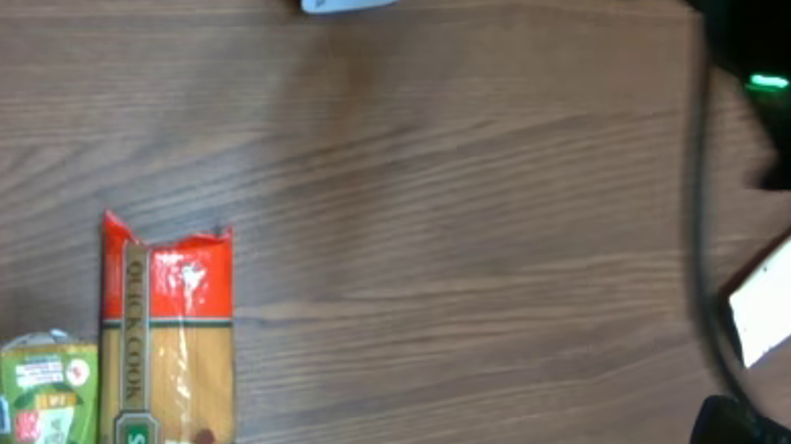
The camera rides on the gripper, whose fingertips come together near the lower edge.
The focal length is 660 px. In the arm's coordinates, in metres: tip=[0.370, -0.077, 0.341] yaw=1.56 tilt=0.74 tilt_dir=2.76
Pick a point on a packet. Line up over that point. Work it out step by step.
Packet: pixel (166, 328)
Spot straight below the gripper: (158, 371)
Offset right in the picture ≈ 0.003 m
Offset up in the picture ≈ 0.024 m
Picture right, in the arm's axes = (cos(yaw), sin(yaw)) = (cos(1.56), sin(1.56)) = (0.011, 1.000)
Picture up, in the arm's axes = (-sin(yaw), cos(yaw)) = (-1.000, 0.011)
Move = offset right · picture right + offset up · picture up = 0.003 · (0.011, 1.000) + 0.024 · (-1.000, 0.011) = (-0.024, 0.003) m
Target = tip + move = (0.370, -0.077) + (-0.024, 0.003) = (0.346, -0.074) m
Length of the move = √((-0.024)² + 0.003²) = 0.024 m
Lined up before the move (within 0.02 m)? 0.024 ≥ 0.02, so no
